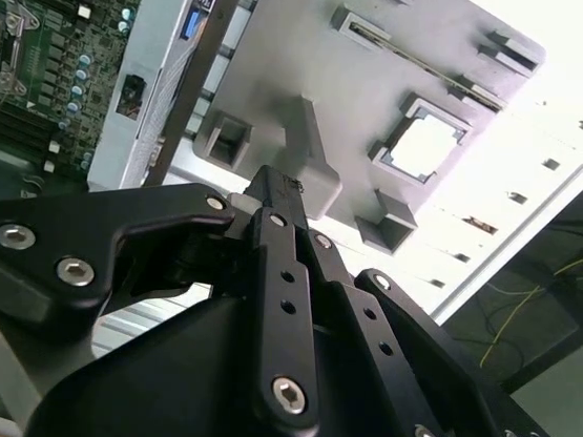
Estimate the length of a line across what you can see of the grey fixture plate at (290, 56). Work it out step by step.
Actual size ≈ 21.6 cm
Opposite edges: (244, 32), (474, 139)
Apparent size = sqrt((474 - 244)^2 + (139 - 32)^2) = 254 px
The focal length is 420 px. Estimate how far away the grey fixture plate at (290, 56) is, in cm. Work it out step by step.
Depth = focal length * actual size / apparent size = 420 * 21.6 / 254 = 35.7 cm
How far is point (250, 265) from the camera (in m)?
0.099
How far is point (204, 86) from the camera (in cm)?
35.1
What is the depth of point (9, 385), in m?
0.066
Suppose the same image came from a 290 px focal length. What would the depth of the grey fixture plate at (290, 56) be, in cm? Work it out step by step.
Depth = focal length * actual size / apparent size = 290 * 21.6 / 254 = 24.7 cm
